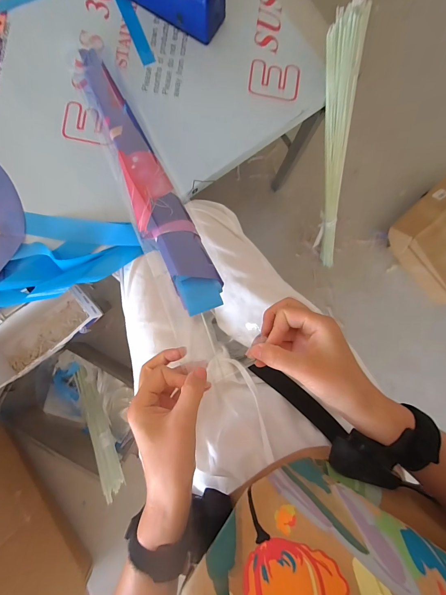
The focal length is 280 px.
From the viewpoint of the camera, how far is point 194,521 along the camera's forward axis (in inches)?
10.67

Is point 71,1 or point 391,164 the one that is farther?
point 391,164

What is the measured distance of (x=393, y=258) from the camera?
3.370 feet

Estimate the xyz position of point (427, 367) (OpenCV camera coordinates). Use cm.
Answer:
(70.7, 24.3, 98.2)

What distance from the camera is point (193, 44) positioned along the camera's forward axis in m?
0.55

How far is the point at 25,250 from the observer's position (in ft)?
1.56

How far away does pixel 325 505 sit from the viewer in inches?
8.90

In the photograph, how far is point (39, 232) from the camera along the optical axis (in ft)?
1.63

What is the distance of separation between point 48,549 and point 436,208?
157.2 centimetres

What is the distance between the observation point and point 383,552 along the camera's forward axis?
7.20 inches

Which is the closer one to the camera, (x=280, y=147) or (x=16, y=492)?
(x=16, y=492)

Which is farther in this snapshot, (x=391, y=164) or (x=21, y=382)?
(x=391, y=164)

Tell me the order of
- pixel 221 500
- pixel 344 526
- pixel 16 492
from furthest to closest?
pixel 16 492, pixel 221 500, pixel 344 526

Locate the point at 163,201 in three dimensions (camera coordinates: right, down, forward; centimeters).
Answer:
(-7.5, -12.1, 36.2)

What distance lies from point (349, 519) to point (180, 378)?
0.18m

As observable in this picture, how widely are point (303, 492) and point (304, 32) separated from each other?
763 millimetres

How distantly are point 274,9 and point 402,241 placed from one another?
74.5 centimetres

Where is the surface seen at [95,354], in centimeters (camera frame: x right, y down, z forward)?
(-42.2, 19.2, 92.1)

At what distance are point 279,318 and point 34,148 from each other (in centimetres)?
53.4

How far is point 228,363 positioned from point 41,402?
70.7cm

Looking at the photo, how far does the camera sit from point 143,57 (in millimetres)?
538

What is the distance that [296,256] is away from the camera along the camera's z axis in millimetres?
1018

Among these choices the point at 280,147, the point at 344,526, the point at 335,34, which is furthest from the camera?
the point at 280,147
